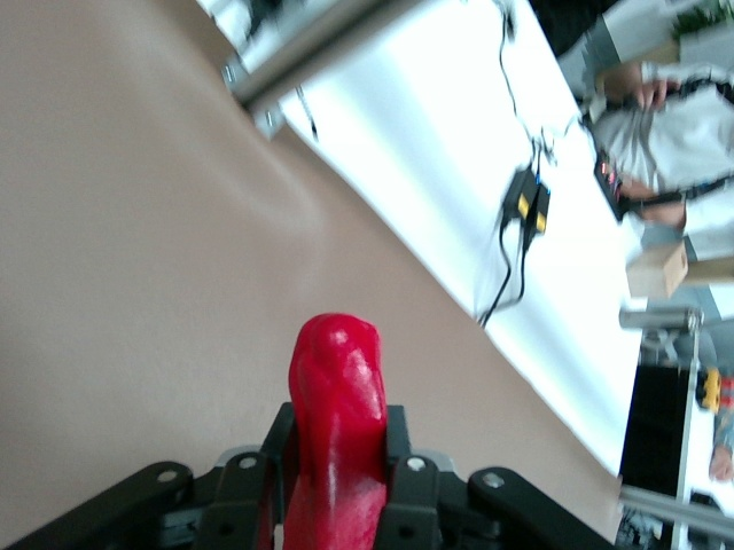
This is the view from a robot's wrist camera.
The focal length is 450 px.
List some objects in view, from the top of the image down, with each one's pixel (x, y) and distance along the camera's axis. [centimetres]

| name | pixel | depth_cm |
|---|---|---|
| black power adapter | [518, 201] | 83.3 |
| black power adapter | [539, 211] | 87.9 |
| wooden block | [657, 272] | 118.9 |

